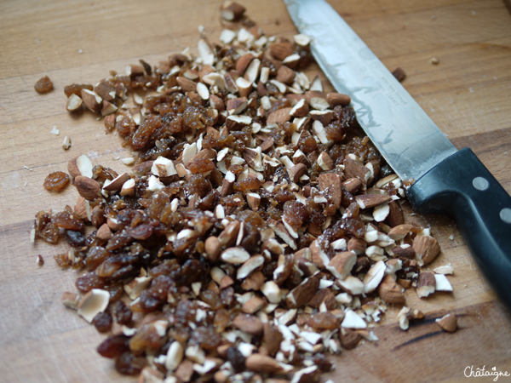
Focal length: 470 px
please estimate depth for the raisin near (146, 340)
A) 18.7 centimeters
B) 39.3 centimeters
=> A)
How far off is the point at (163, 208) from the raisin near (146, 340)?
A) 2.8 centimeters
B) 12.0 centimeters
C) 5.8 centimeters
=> C)
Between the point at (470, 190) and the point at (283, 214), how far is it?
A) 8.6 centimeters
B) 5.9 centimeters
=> A)
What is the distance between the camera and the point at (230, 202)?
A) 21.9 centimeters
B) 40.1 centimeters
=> A)
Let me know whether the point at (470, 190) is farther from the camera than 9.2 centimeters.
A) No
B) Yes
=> B)
